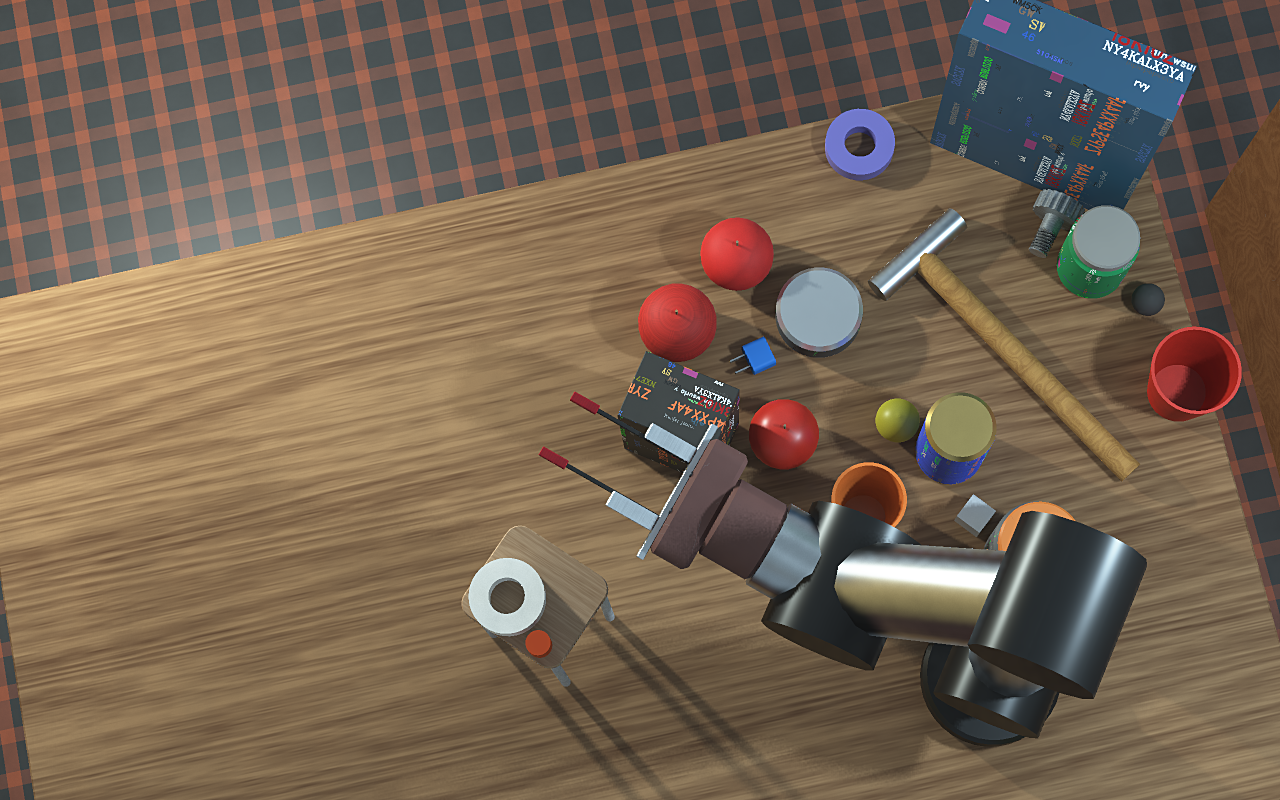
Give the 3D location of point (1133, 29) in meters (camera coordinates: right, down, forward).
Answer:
(0.665, -0.499, 3.128)

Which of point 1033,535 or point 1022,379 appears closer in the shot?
point 1033,535

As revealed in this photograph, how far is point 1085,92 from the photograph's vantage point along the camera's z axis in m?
2.05

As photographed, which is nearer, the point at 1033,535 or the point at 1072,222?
the point at 1033,535

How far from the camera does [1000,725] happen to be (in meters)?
2.07

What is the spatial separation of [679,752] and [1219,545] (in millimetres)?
557

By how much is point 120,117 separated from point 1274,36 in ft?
5.12

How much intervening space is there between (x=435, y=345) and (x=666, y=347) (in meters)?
0.24

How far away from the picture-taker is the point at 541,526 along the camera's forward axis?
7.437 feet

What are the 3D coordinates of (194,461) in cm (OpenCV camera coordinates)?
(-44.0, 6.1, 229.4)

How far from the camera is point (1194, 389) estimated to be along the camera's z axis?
7.443 ft

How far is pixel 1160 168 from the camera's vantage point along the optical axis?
121.44 inches

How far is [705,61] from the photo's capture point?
3141 millimetres

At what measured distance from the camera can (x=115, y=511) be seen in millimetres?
2286

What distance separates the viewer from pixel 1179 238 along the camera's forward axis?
3063 millimetres

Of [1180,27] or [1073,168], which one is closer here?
[1073,168]

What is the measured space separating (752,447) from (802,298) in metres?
0.16

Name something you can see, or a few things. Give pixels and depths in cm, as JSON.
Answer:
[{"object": "ball", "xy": [897, 420], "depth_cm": 223.4}]
